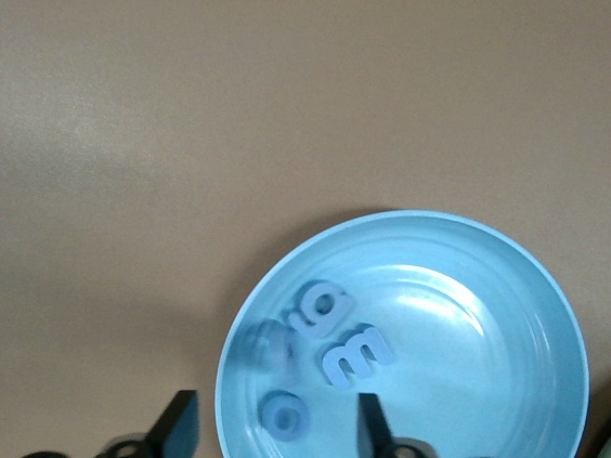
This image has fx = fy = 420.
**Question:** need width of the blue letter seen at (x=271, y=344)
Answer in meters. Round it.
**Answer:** 0.02 meters

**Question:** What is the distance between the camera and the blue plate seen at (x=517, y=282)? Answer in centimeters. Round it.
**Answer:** About 22 centimeters.

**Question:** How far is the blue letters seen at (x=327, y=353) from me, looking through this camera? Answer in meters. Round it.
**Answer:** It's about 0.22 meters away.

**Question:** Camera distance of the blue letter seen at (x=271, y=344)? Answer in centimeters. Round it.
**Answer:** It's roughly 22 centimeters from the lens.

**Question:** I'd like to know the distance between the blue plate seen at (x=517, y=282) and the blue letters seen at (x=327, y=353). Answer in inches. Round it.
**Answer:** approx 4 inches

